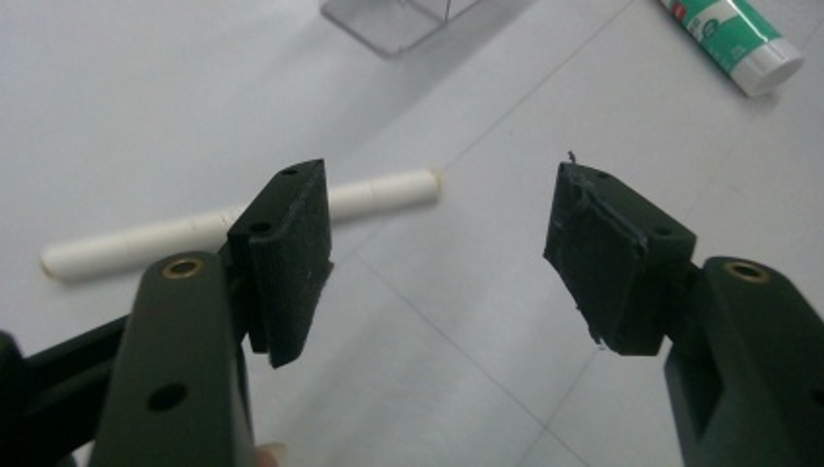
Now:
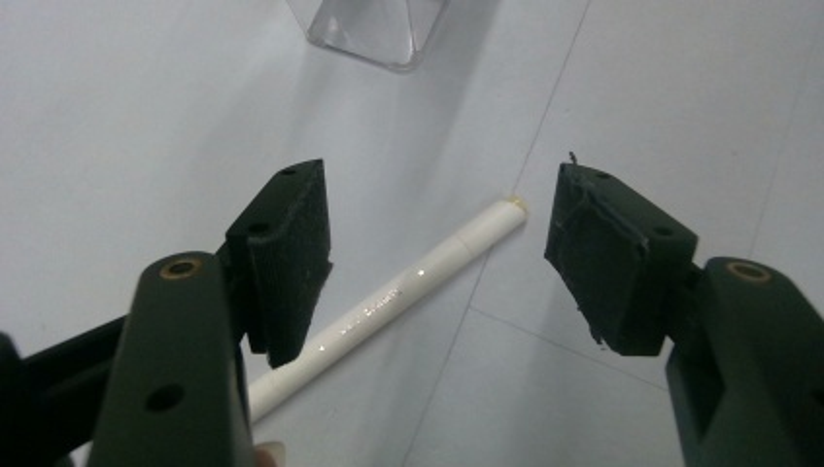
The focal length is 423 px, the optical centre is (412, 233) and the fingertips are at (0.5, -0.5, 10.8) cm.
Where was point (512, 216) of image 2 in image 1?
[426, 183]
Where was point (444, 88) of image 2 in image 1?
[414, 80]
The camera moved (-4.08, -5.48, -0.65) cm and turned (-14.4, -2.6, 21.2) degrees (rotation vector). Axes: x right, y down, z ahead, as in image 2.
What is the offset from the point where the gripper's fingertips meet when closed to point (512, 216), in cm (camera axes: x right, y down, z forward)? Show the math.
In image 1: (426, 183)
Lens distortion: small
Corrected for the turn = (426, 183) rotated by (14.4, 2.6, -21.2) degrees = (406, 66)
Parallax in y = 66 - 216 = -150 px
Pixels from centre = 66 - 233 = -167 px
Depth = (focal length * move down - pixels from centre * move ahead) / parallax = (423 * (-5.48) - (-167) * (-0.65)) / (-150) = (-2318.04 - 108.55) / (-150) = -2426.59 / (-150) = 16.2 cm
Right of the camera = (x - centre x) * depth / focal length = (512 - 412) * 16.2 / 423 = 3.8 cm
Down from the camera = (y - centre y) * depth / focal length = (216 - 233) * 16.2 / 423 = -0.7 cm
From the fingertips = (right, down, depth) - fingertips = (3.8, -0.7, 16.2) - (0.5, -0.5, 10.8) = (3.3, -0.2, 5.4) cm
Between the fingers? no
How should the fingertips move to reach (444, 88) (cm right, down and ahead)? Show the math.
In image 1: (414, 80)
Lens distortion: small
Corrected for the turn = (414, 80) rotated by (14.4, 2.6, -21.2) degrees = (350, -44)
Parallax in y = -44 - 88 = -132 px
Pixels from centre = -44 - 233 = -277 px
Depth = (focal length * move down - pixels from centre * move ahead) / parallax = (423 * (-5.48) - (-277) * (-0.65)) / (-132) = (-2318.04 - 180.05) / (-132) = -2498.09 / (-132) = 18.9 cm
Right of the camera = (x - centre x) * depth / focal length = (444 - 412) * 18.9 / 423 = 1.4 cm
Down from the camera = (y - centre y) * depth / focal length = (88 - 233) * 18.9 / 423 = -6.5 cm
From the fingertips = (right, down, depth) - fingertips = (1.4, -6.5, 18.9) - (0.5, -0.5, 10.8) = (0.9, -6.0, 8.1) cm
Between the fingers? no
